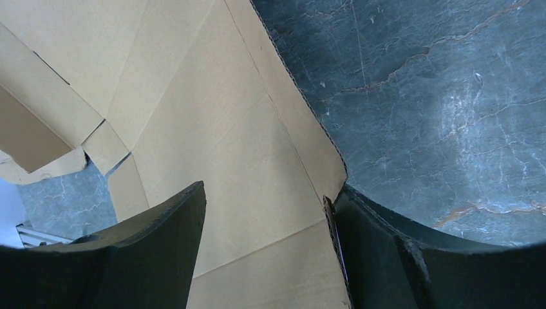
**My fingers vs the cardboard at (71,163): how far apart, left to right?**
31.8 cm left or so.

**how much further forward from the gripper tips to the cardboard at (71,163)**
18.6 cm forward.

